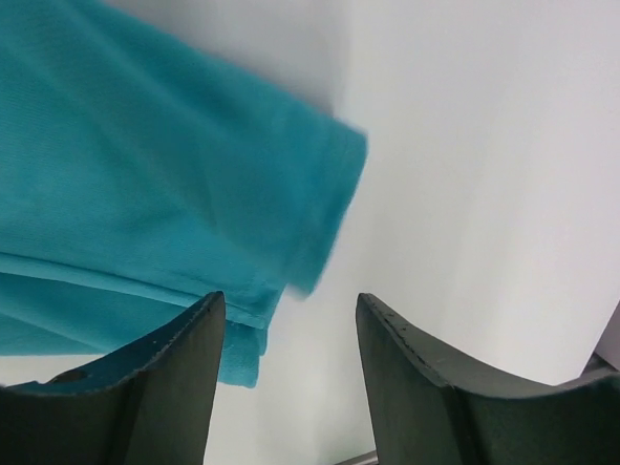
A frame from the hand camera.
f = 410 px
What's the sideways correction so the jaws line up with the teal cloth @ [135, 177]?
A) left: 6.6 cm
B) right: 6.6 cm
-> A)
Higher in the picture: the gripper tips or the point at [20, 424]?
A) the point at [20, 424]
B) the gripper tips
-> B)
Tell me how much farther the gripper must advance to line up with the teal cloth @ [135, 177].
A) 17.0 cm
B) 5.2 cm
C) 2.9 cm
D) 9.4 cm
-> B)
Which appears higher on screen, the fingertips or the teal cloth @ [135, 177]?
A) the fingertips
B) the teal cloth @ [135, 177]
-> B)
